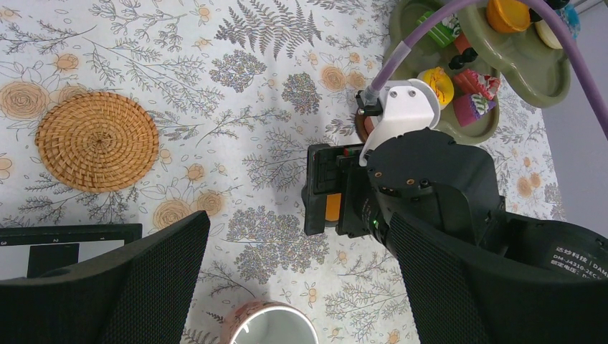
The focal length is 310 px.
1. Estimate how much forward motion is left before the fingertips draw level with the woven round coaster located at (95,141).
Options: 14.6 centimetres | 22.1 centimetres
14.6 centimetres
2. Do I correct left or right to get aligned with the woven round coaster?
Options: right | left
left
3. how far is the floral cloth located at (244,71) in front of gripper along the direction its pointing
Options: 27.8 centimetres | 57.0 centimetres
27.8 centimetres
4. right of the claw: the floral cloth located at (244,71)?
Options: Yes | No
No
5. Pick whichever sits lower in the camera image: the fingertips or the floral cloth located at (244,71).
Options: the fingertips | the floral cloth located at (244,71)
the fingertips
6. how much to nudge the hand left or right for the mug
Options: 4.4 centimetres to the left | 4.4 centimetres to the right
4.4 centimetres to the left
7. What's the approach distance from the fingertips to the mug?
1.5 centimetres
